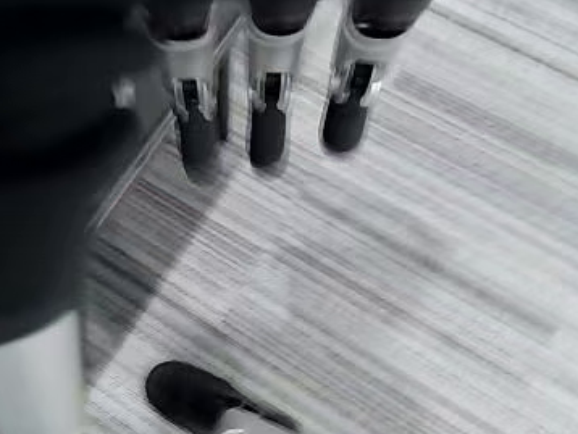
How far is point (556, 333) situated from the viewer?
0.605 meters

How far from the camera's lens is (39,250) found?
0.221 feet

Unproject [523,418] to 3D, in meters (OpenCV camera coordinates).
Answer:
(0.253, 0.220, 0.570)

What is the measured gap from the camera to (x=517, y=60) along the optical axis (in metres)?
0.723

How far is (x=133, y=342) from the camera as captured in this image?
22.02 inches

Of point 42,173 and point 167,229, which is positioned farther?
point 167,229

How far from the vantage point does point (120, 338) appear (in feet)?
1.836

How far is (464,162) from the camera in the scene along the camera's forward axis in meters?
0.669

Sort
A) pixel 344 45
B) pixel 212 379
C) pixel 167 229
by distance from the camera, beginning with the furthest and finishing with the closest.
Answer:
pixel 167 229, pixel 212 379, pixel 344 45

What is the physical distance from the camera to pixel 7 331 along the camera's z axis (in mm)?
73

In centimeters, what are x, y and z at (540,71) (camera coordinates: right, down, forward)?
(31.6, -18.2, 71.9)

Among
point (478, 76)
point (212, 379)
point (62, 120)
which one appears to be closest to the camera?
point (62, 120)

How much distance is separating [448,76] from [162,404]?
541 millimetres

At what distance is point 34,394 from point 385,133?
624 mm

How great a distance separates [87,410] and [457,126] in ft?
1.845

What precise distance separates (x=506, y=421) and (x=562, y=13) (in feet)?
1.757

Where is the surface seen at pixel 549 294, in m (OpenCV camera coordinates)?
(0.296, 0.091, 0.620)

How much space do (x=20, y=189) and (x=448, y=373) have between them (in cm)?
58.8

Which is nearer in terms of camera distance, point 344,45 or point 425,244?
point 344,45

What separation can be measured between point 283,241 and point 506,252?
261 mm

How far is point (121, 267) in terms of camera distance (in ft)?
1.931

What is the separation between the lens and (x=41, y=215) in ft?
0.211

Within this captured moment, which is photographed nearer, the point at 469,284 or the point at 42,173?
the point at 42,173
